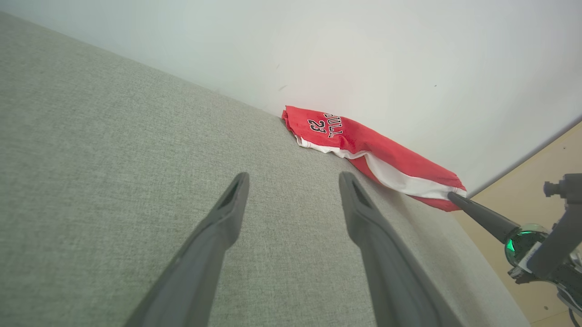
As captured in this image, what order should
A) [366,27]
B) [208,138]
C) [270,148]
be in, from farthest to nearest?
[366,27]
[270,148]
[208,138]

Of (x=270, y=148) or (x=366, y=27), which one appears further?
(x=366, y=27)

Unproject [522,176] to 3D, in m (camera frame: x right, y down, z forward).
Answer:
(1.227, 0.015, 1.105)

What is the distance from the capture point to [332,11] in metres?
0.420

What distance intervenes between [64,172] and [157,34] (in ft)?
1.195

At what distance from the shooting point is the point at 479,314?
284 millimetres

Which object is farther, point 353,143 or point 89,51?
point 353,143

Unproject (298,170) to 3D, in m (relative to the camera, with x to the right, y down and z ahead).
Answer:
(0.008, -0.005, 0.273)

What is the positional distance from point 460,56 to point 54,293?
2.670 feet

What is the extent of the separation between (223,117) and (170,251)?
18.3 centimetres

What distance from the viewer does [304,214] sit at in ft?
0.721

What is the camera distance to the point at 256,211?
0.189 metres

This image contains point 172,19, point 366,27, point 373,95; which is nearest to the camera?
point 172,19

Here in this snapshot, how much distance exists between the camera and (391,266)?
6.5 cm

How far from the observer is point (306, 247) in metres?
0.193

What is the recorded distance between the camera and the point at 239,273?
0.147 meters

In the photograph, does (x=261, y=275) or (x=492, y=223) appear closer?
(x=261, y=275)

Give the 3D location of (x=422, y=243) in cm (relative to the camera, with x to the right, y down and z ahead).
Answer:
(19.9, 10.6, 33.0)

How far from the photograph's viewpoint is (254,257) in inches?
6.28

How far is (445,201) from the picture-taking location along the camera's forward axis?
30.7 cm

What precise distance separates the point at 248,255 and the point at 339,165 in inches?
9.25

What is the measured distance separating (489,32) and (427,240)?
0.585 m

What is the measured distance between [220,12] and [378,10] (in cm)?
31.5
